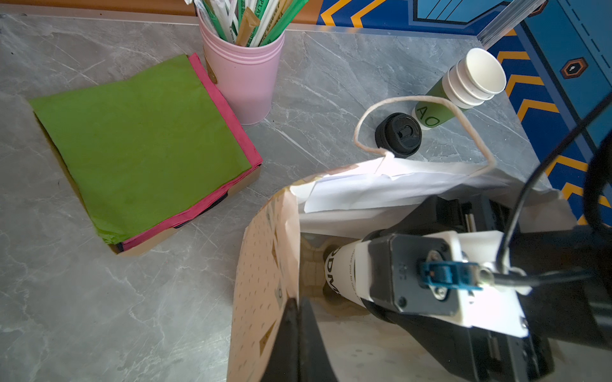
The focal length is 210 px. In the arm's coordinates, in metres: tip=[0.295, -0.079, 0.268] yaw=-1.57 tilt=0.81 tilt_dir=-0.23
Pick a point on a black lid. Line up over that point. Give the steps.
Black lid: at (398, 134)
Where the gripper would land: (257, 277)
Offset right in the picture ≈ 0.263 m
Offset up in the picture ≈ 0.246 m
Picture right, in the arm's axes = (cos(yaw), sin(yaw)) = (cos(-1.57), sin(-1.57)) = (0.001, -1.000)
Picture up, in the arm's axes = (-sin(yaw), cos(yaw)) = (1.000, 0.001)
Move = offset right · picture right + offset up · picture up = 0.263 · (0.001, -1.000) + 0.246 · (1.000, 0.001) = (0.246, -0.263) m
Target = tip + move = (0.295, -0.079) + (0.246, -0.263) = (0.541, -0.342) m
Length of the move = √(0.246² + (-0.263)²) = 0.360 m
Already lined up (within 0.02 m)? 0.360 ≥ 0.02, so no
